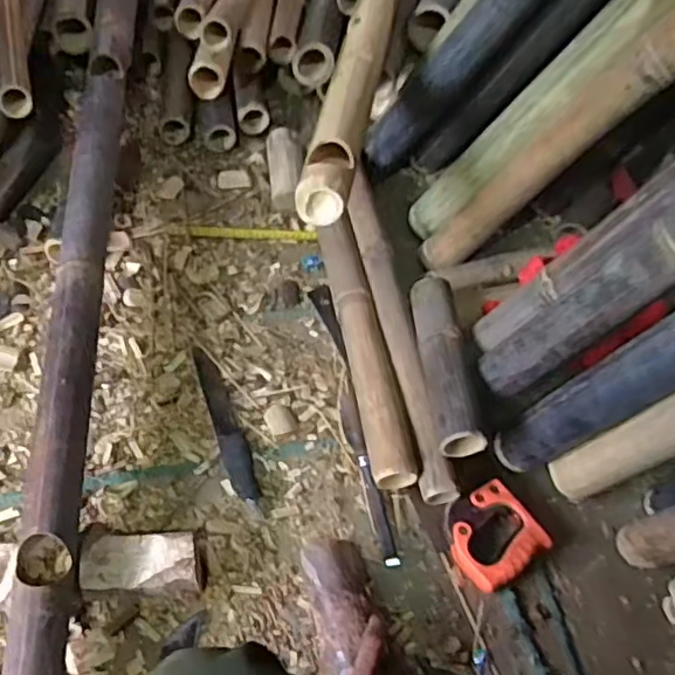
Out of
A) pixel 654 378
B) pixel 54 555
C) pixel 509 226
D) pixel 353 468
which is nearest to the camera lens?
pixel 54 555

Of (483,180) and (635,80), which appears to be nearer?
(635,80)

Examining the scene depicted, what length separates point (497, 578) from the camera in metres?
0.79

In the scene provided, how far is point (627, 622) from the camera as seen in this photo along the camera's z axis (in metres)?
0.82

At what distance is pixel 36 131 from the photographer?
122.4 centimetres

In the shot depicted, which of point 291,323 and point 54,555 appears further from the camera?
point 291,323

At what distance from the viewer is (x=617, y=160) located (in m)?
1.16

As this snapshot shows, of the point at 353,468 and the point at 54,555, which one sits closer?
the point at 54,555

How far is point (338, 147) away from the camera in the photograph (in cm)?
88.5

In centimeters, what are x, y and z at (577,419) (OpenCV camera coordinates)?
(27.4, 10.3, 84.2)

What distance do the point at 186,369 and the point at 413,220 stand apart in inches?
17.97

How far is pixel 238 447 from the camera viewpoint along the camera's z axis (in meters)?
0.88

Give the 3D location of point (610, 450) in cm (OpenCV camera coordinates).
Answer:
(30.9, 13.8, 83.4)

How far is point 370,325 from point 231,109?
52.5cm

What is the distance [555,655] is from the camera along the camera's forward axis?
2.511 ft

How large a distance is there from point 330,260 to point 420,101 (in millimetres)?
271

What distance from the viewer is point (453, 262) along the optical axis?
42.05 inches

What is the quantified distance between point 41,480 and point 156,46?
3.126 ft

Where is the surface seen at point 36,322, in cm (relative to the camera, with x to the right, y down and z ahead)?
(-44.8, -2.2, 96.0)

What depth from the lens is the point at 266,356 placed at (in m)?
0.99

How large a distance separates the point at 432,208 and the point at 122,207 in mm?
503

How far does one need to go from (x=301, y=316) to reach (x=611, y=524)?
50.7cm

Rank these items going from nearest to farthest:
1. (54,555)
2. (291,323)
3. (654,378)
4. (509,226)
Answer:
(54,555) → (654,378) → (291,323) → (509,226)
